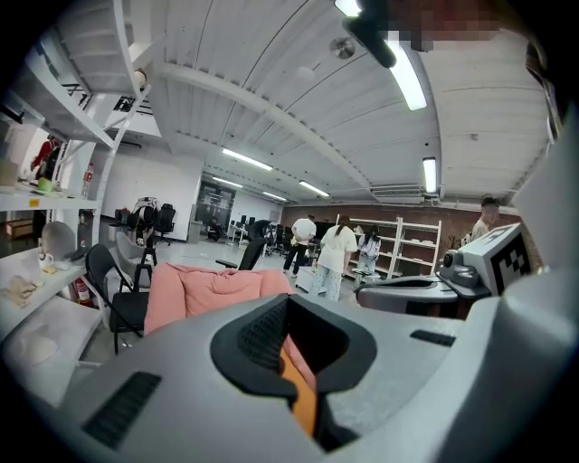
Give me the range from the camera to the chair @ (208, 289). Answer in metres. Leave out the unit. 0.499
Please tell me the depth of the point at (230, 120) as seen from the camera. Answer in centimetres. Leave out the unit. 207.8
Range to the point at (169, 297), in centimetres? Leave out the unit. 37.1
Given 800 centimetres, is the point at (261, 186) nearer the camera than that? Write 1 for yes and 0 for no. 1
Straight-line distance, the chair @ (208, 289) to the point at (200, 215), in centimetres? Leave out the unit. 504.6
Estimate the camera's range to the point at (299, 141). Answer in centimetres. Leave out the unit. 249.9
